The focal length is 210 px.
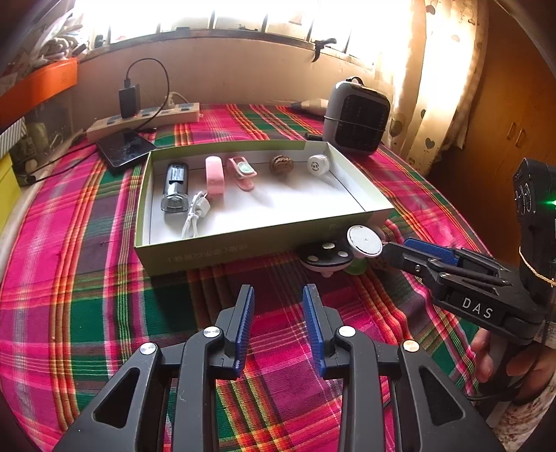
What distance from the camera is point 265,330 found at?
0.136m

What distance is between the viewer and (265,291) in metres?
0.156

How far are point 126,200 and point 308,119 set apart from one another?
457 millimetres

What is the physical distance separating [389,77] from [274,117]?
1.210 feet

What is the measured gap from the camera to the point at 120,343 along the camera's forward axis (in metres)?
0.104

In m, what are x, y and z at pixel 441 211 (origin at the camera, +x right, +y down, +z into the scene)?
(0.301, -0.046, 0.306)

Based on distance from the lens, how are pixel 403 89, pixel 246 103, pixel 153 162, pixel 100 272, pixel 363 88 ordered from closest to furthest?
pixel 100 272 → pixel 153 162 → pixel 363 88 → pixel 403 89 → pixel 246 103

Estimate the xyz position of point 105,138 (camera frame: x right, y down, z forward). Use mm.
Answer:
(-312, -177, 264)

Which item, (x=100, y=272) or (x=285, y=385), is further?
(x=100, y=272)

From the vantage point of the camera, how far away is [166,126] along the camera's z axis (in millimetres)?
332

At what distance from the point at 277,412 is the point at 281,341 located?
5.0cm

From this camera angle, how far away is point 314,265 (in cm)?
15.8

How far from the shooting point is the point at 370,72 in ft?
1.745

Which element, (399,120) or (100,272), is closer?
(100,272)

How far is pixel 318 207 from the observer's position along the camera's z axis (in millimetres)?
232

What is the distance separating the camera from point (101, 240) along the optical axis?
0.498ft

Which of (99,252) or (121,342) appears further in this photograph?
(99,252)

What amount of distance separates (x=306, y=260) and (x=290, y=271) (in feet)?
0.058

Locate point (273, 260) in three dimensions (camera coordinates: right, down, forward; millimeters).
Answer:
(-4, 20, 176)

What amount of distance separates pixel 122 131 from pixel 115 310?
0.346 metres

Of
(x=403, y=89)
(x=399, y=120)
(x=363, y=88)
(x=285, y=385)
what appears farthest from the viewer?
(x=399, y=120)

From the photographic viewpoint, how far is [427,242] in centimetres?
16.7

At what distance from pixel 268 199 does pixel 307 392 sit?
0.601 feet
